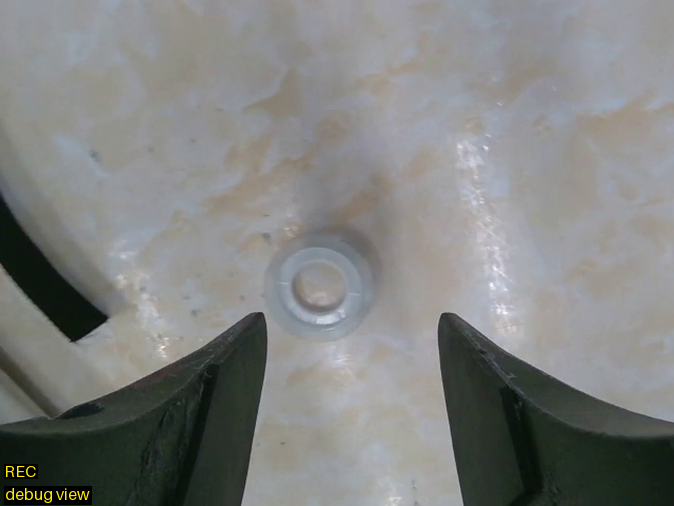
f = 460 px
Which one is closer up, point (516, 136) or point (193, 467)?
point (193, 467)
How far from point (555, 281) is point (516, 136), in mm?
69
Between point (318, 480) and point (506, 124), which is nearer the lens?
point (506, 124)
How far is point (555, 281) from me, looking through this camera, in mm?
205
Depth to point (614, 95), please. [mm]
185
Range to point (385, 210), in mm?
204
